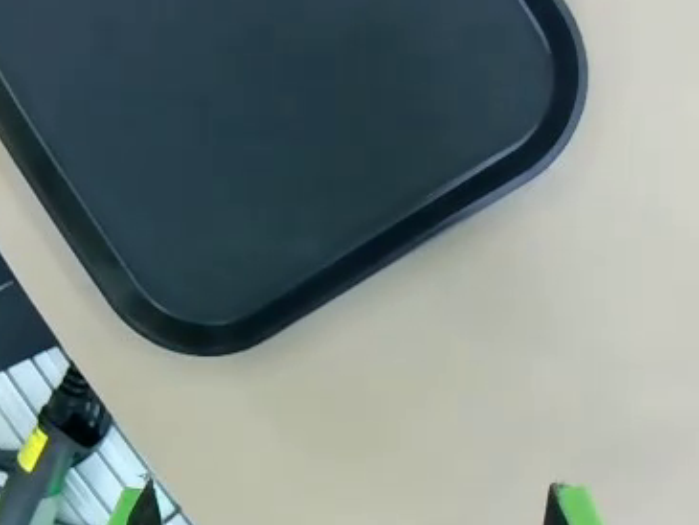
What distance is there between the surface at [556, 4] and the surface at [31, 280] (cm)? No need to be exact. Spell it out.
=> thirty centimetres
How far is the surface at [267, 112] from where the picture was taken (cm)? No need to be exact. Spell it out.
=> thirty-three centimetres
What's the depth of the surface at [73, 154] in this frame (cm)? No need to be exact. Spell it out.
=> thirty-four centimetres
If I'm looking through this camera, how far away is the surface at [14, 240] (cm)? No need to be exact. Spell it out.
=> thirty-five centimetres
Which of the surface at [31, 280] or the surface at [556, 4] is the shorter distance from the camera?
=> the surface at [556, 4]
